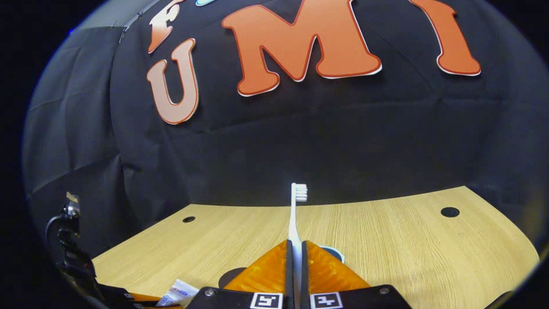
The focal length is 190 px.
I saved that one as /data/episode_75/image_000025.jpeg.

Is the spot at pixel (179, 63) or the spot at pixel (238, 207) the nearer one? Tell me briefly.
Pretty sure it's the spot at pixel (179, 63).
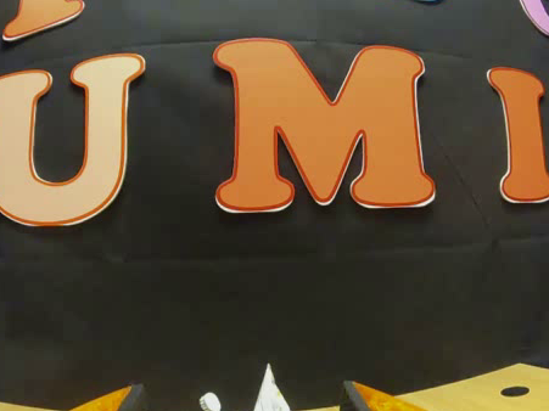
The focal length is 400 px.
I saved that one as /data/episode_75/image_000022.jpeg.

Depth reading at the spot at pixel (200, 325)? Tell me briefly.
Approximately 0.561 m.
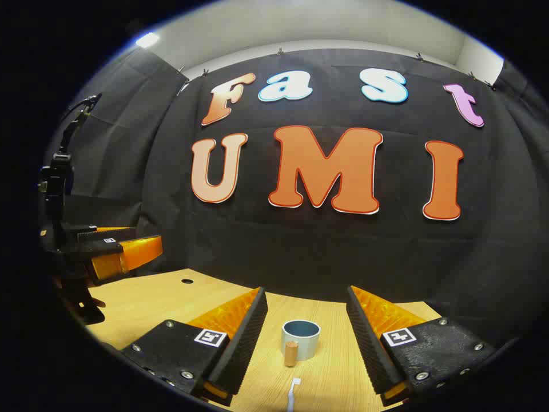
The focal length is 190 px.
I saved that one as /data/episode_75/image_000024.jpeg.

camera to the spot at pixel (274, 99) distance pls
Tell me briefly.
Maybe 0.583 m.
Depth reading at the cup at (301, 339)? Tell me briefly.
Roughly 0.242 m.
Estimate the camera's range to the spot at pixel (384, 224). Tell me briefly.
Estimated at 0.474 m.
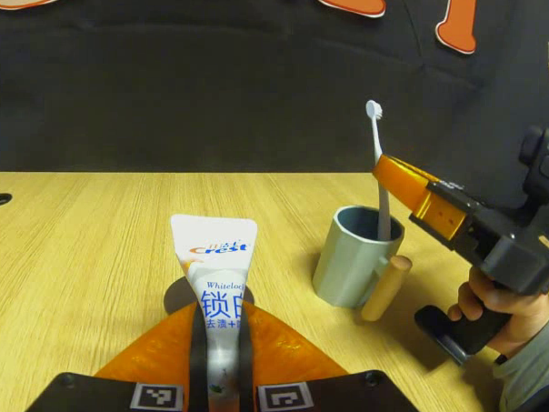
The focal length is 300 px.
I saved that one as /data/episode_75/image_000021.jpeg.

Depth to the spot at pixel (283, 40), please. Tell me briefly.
Close to 0.455 m.
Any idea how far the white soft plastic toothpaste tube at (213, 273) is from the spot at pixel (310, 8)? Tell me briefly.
approx 0.543 m
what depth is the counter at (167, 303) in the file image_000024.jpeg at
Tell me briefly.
Looks like 0.415 m.
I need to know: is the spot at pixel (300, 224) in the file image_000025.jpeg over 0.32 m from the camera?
yes
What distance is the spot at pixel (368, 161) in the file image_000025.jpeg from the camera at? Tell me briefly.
I'd say 0.414 m.
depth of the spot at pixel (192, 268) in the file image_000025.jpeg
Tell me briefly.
0.305 m, roughly.
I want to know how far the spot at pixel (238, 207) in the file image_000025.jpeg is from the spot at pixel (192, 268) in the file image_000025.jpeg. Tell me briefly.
0.331 m or so.
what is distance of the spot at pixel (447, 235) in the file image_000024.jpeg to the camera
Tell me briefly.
About 0.385 m.
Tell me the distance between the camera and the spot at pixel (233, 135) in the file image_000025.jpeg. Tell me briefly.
It's roughly 0.510 m from the lens.
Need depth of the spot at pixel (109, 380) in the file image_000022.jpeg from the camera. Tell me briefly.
It's roughly 0.527 m from the lens.
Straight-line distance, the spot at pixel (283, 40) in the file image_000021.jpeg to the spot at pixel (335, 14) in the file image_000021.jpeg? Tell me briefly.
Around 0.133 m, point to point.
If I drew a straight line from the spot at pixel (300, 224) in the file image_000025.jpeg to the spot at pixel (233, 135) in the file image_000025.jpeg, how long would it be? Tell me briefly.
Close to 0.325 m.
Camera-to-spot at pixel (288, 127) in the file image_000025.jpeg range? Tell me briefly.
It's roughly 0.449 m from the lens.
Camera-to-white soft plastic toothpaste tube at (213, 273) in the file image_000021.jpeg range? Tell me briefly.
Maybe 0.140 m.
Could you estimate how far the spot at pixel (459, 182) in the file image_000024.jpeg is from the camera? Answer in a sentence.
The spot at pixel (459, 182) in the file image_000024.jpeg sits about 0.356 m away.
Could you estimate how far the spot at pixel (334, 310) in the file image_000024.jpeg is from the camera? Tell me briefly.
Somewhere near 0.485 m.
